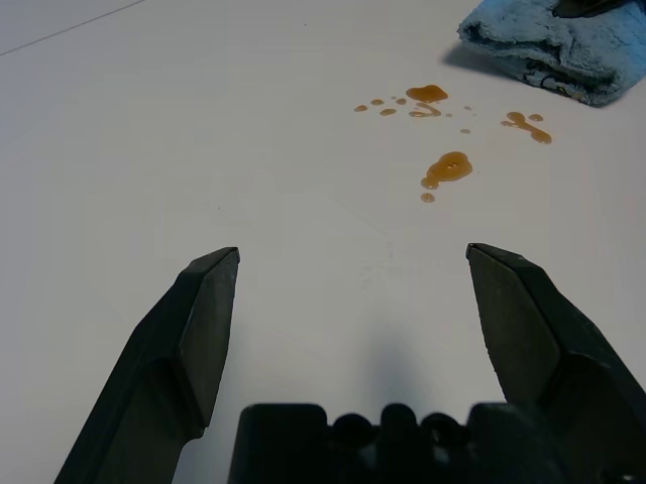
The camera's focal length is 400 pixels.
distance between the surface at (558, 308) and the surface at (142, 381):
3.4 inches.
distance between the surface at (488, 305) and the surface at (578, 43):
13.4 inches.
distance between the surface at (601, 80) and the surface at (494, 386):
12.2 inches.
